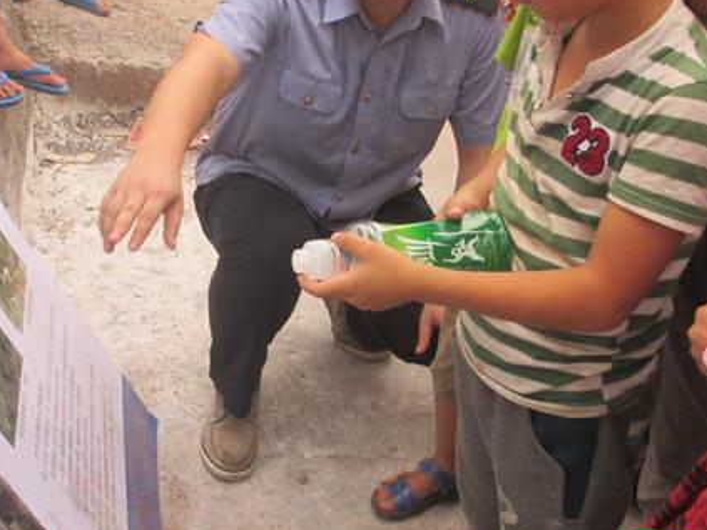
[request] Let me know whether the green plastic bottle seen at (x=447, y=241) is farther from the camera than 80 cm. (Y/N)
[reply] Y
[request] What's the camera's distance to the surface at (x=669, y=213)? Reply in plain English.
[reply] The surface at (x=669, y=213) sits about 144 cm away.
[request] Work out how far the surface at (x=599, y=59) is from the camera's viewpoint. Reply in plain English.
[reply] Around 151 cm.
